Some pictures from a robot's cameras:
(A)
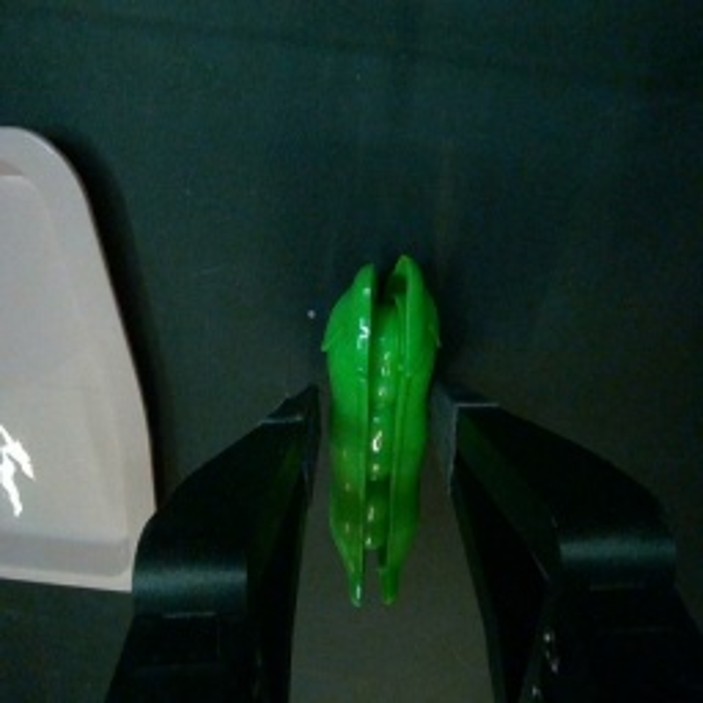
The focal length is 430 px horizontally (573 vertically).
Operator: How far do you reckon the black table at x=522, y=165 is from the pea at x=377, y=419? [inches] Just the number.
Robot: 2.8
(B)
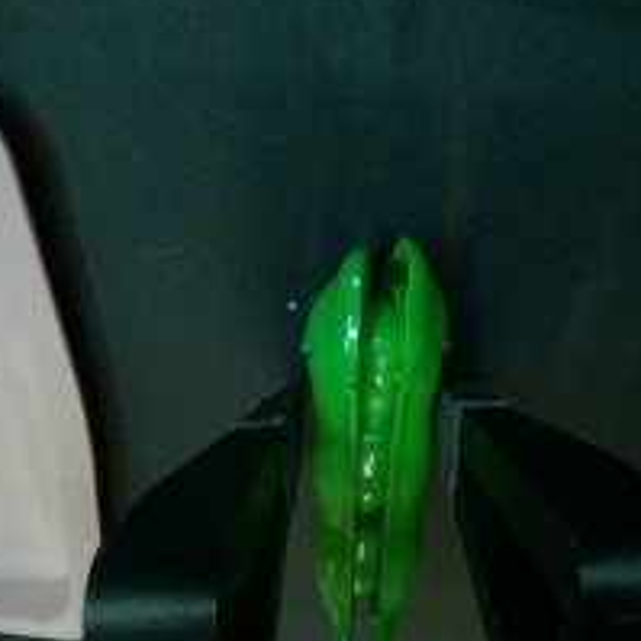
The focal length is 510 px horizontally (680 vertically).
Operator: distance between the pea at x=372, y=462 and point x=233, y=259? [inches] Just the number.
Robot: 2.3
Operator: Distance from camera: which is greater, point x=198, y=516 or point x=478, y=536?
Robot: point x=478, y=536
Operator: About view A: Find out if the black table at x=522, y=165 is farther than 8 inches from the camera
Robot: Nope
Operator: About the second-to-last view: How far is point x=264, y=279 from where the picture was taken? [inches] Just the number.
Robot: 5.9
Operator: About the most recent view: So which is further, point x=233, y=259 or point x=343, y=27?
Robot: point x=233, y=259
